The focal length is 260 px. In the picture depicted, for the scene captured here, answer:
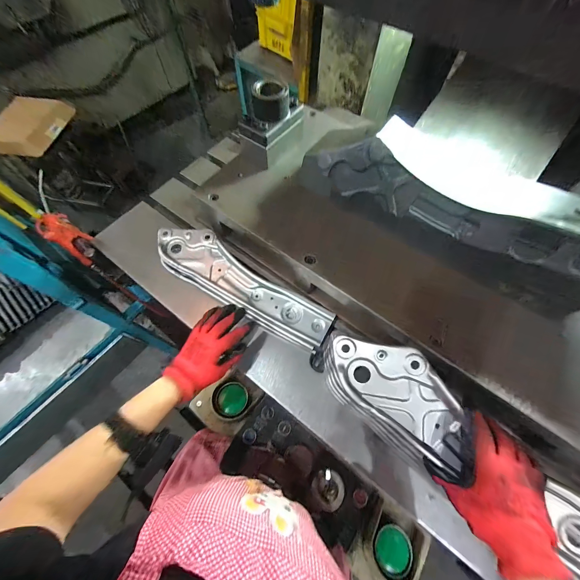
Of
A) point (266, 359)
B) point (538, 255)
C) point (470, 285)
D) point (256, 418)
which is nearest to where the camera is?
point (538, 255)

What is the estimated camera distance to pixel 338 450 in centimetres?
46.2

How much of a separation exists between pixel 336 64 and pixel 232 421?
100.9 cm

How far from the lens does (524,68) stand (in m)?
0.776

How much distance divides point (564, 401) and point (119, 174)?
8.515ft

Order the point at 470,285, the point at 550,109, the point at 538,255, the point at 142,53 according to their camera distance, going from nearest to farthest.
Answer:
1. the point at 538,255
2. the point at 470,285
3. the point at 550,109
4. the point at 142,53

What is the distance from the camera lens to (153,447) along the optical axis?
0.355m

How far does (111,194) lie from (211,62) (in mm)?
1312

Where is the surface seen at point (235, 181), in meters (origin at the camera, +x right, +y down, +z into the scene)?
(-0.119, -0.237, 0.557)

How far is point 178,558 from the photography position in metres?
0.181

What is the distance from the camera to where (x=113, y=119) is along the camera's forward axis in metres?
1.805

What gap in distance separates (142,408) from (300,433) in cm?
35.0

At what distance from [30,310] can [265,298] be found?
0.781 metres

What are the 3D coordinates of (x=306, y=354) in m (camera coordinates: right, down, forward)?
(0.033, 0.131, 0.516)

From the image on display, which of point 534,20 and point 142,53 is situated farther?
point 142,53

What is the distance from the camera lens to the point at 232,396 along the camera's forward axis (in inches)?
23.30

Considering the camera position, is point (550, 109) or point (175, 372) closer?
point (175, 372)

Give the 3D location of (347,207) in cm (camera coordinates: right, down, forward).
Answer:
(11.0, -15.7, 49.0)

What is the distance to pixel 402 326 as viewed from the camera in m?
0.476

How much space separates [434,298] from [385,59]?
2.431 ft

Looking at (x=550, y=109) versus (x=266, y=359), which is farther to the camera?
(x=550, y=109)

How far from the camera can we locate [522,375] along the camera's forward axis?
0.398m

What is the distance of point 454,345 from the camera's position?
442mm
